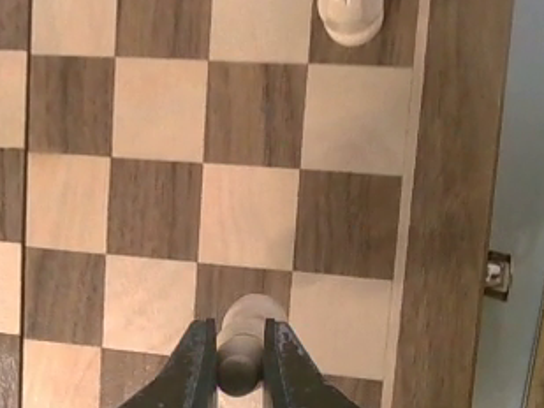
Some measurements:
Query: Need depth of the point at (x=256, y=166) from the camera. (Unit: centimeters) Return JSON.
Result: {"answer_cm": 20.6}
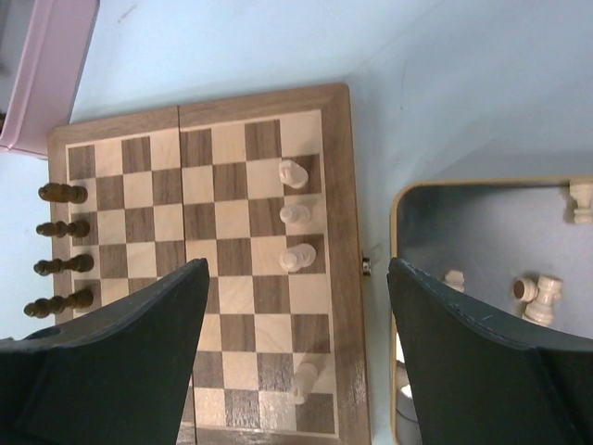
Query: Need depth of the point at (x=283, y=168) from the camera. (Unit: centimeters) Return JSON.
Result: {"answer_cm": 24.3}
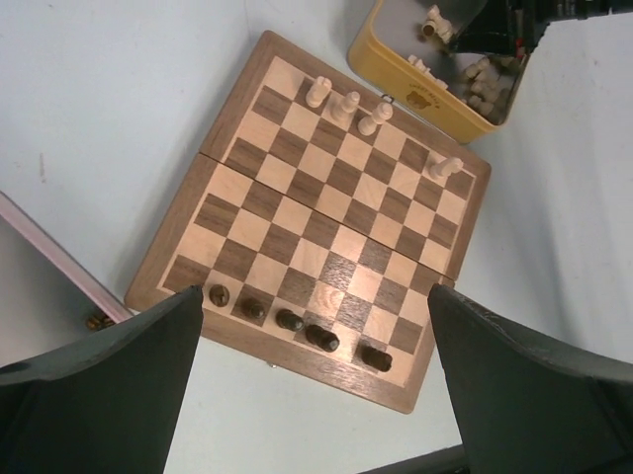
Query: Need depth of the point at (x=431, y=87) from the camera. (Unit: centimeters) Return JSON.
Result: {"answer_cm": 38.8}
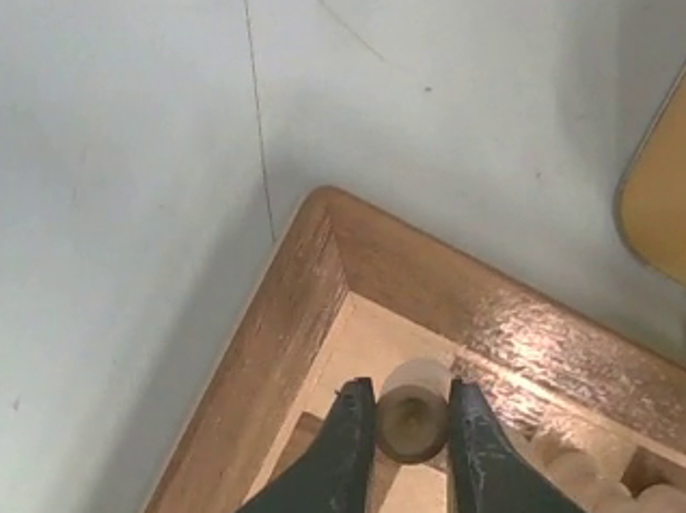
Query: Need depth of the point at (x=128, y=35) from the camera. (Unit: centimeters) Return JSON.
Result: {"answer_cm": 22.9}
